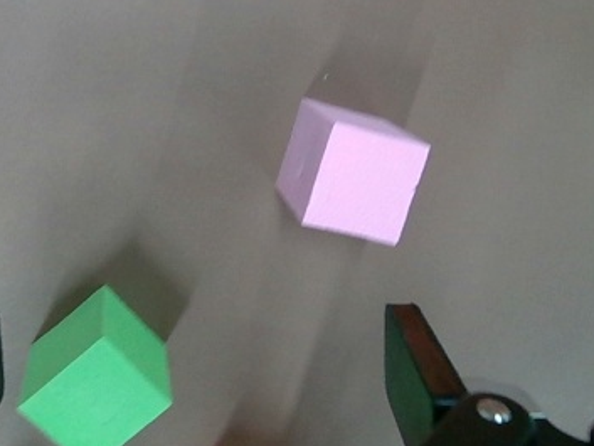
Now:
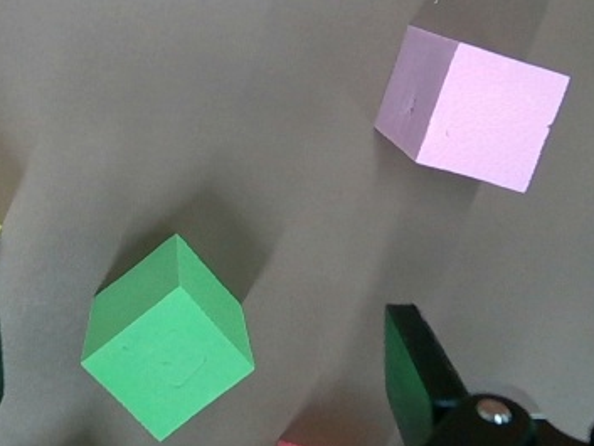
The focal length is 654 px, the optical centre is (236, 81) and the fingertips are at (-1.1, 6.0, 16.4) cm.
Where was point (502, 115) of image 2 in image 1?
[374, 180]
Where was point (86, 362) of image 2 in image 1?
[23, 406]
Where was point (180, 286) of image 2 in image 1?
[106, 335]
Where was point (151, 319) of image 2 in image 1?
[80, 365]
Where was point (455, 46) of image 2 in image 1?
[333, 121]
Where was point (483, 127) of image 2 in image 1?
[359, 190]
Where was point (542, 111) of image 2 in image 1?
[408, 176]
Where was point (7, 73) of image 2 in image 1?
out of view
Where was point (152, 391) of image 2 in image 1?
[81, 428]
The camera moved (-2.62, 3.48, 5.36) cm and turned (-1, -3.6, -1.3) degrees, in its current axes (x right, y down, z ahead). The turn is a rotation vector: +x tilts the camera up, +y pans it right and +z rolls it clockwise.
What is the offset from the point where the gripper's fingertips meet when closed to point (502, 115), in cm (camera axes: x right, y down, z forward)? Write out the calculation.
In image 1: (374, 180)
Lens distortion: small
With the camera's turn undone = (374, 180) rotated by (1, 3.6, 1.3) degrees = (415, 173)
Disparity in x = 415 − 502 = -87 px
Pixels from centre = 415 − 236 = 179 px
Depth = (focal length × move right − pixels from centre × move ahead) ÷ disparity = (654 × (-2.62) − 179 × 5.36) ÷ (-87) = (-1713.48 − 959.44) ÷ (-87) = -2672.92 ÷ (-87) = 30.7 cm
Right of the camera = (x − centre x) × depth ÷ focal length = (502 − 236) × 30.7 ÷ 654 = 12.5 cm
Down from the camera = (y − centre y) × depth ÷ focal length = (115 − 81) × 30.7 ÷ 654 = 1.6 cm
Offset = (right, down, depth) − fingertips = (12.5, 1.6, 30.7) − (-1.1, 6.0, 16.4) = (13.6, -4.4, 14.3) cm
Is that point where the fingertips would close? no
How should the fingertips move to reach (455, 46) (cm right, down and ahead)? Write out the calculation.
In image 1: (333, 121)
Lens distortion: small
With the camera's turn undone = (333, 121) rotated by (1, 3.6, 1.3) degrees = (375, 113)
Disparity in x = 375 − 455 = -80 px
Pixels from centre = 375 − 236 = 139 px
Depth = (focal length × move right − pixels from centre × move ahead) ÷ disparity = (654 × (-2.62) − 139 × 5.36) ÷ (-80) = (-1713.48 − 745.04) ÷ (-80) = -2458.52 ÷ (-80) = 30.7 cm
Right of the camera = (x − centre x) × depth ÷ focal length = (455 − 236) × 30.7 ÷ 654 = 10.3 cm
Down from the camera = (y − centre y) × depth ÷ focal length = (46 − 81) × 30.7 ÷ 654 = -1.6 cm
Offset = (right, down, depth) − fingertips = (10.3, -1.6, 30.7) − (-1.1, 6.0, 16.4) = (11.4, -7.6, 14.3) cm
Is that point where the fingertips would close? no
